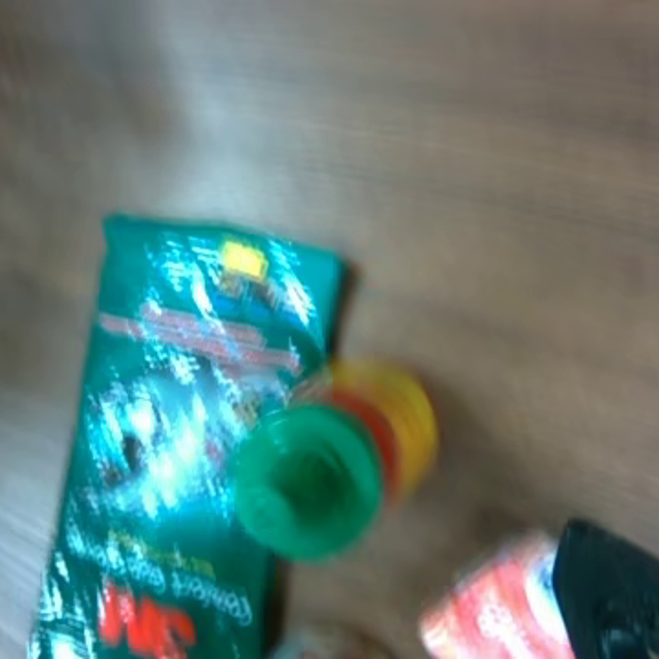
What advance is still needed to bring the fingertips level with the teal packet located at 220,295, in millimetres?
approximately 212 mm
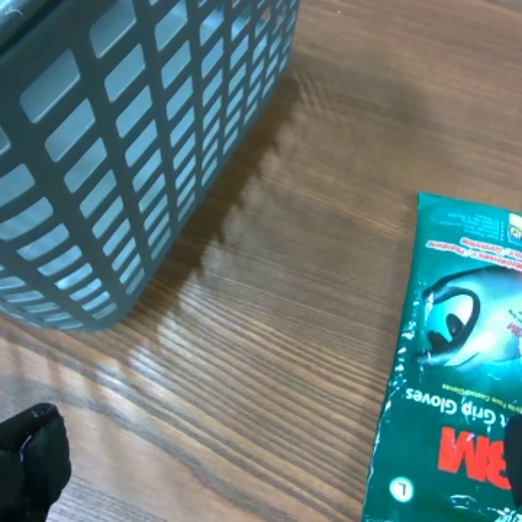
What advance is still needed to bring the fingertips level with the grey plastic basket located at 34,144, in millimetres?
approximately 96 mm
